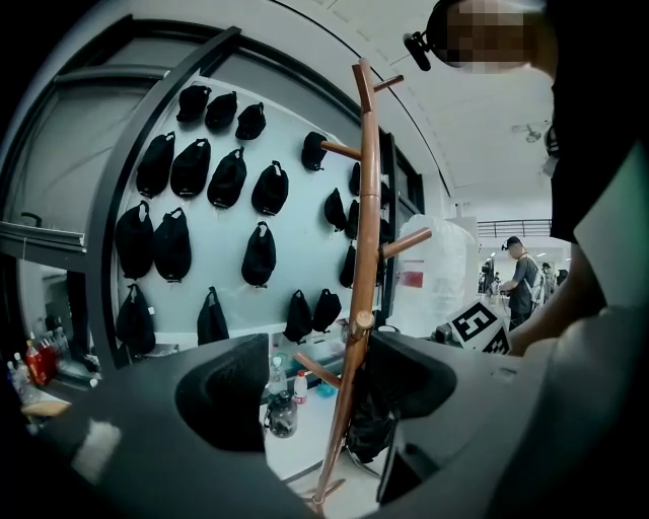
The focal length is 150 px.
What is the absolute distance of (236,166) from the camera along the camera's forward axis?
0.51 meters

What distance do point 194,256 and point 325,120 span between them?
1.22 metres

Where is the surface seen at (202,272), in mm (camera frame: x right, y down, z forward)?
(-483, 54, 507)

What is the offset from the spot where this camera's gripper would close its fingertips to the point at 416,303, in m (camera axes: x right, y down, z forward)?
(0.319, 0.109, 0.381)

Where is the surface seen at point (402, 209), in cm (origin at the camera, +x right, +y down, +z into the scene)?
(81.1, -52.0, 147.7)

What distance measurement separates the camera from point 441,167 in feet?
5.95

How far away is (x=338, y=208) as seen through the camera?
0.85m

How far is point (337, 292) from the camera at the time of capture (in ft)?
3.15

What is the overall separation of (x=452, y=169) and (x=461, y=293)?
2.83 metres

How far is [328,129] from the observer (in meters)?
0.92

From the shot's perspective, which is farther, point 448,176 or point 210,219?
point 448,176

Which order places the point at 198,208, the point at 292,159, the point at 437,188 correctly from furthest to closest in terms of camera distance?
the point at 437,188 > the point at 292,159 > the point at 198,208

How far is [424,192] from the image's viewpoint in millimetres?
1899

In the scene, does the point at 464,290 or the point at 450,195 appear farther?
the point at 450,195

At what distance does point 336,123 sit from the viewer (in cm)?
98.5

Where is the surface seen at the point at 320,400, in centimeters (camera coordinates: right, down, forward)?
(-2.3, 78.1, 65.7)

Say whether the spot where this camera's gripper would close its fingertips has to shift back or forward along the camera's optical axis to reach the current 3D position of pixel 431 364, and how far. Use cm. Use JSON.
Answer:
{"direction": "back", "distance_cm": 6.8}

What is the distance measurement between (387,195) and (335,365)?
1.41m

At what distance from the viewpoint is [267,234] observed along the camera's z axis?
0.64 m

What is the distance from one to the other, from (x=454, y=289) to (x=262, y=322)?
2.634ft

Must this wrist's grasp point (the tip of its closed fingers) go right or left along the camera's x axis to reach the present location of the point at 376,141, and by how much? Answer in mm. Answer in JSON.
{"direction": "right", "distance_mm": 84}

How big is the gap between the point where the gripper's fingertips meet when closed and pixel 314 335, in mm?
903

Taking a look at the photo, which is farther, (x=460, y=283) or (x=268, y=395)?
(x=268, y=395)

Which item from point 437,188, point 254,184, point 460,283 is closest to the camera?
point 460,283

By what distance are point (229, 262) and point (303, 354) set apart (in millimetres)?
521

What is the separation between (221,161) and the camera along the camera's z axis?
19.53 inches

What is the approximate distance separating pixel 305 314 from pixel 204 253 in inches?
20.90
